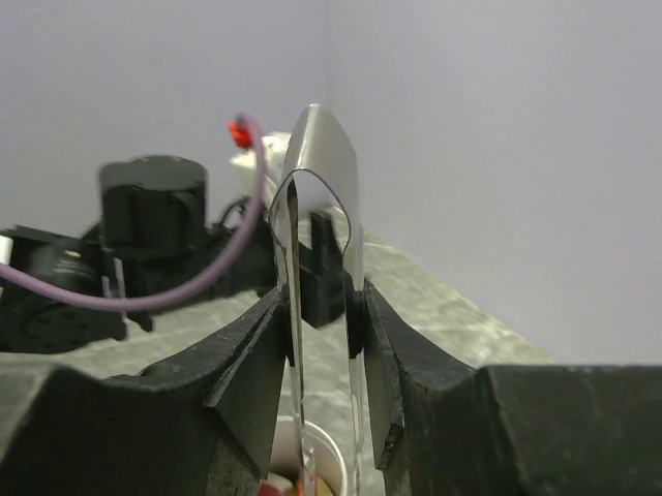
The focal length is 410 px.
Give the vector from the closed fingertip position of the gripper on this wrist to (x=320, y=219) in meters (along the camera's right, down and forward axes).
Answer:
(-0.009, -0.039, 0.175)

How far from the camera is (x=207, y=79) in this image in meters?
0.62

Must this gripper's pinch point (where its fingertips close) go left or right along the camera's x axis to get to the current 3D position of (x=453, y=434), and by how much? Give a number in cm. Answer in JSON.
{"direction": "right", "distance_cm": 1.7}

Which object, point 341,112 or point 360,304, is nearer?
point 360,304

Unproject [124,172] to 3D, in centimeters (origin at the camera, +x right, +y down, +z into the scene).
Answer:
(-13.8, -4.8, 26.0)

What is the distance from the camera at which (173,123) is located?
0.62m

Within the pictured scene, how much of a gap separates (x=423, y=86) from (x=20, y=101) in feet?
1.75

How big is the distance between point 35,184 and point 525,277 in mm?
693

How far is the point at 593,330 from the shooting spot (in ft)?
1.75

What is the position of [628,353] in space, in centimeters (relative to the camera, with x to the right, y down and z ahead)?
(36.5, 13.6, 50.6)

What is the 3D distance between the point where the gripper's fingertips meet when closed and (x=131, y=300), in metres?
0.19

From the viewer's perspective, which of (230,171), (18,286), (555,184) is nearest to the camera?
(18,286)

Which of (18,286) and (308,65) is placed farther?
(308,65)

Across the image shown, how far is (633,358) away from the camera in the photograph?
503 mm

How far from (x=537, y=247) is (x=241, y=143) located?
425 millimetres

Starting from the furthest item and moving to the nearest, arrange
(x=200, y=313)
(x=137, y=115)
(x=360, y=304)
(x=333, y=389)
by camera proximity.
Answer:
(x=200, y=313) > (x=137, y=115) > (x=333, y=389) > (x=360, y=304)

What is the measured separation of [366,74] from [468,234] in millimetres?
319

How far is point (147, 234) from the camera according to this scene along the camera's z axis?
0.27m

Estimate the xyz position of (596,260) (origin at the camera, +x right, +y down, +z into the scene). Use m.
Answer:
(0.319, 0.019, 0.498)

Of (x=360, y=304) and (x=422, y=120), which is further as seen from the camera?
(x=422, y=120)

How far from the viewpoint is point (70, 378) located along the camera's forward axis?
0.120 feet

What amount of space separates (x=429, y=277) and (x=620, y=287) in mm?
294

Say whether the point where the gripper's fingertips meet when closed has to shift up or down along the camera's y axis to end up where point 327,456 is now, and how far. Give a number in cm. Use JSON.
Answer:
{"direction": "down", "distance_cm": 16.4}

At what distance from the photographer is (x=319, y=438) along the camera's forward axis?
13.85 inches

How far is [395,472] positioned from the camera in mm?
71

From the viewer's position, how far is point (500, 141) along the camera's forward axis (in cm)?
54.1

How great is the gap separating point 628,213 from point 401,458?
0.50 meters
